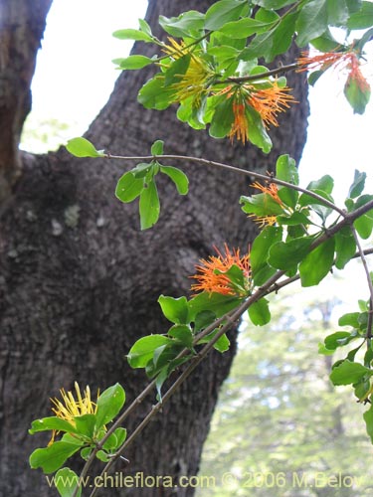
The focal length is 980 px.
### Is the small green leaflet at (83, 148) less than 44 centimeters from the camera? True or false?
false

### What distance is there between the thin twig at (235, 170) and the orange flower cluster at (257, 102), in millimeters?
68

